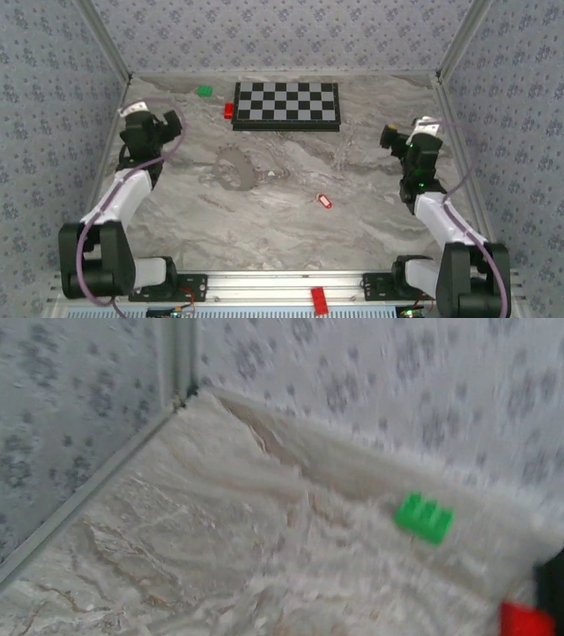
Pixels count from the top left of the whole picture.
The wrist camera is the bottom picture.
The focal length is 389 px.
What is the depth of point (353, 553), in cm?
34.5
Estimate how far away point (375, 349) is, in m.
0.40
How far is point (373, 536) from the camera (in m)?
0.36
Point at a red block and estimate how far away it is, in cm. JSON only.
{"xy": [525, 631], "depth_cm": 29.5}
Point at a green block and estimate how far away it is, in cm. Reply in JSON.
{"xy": [424, 517], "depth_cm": 36.0}
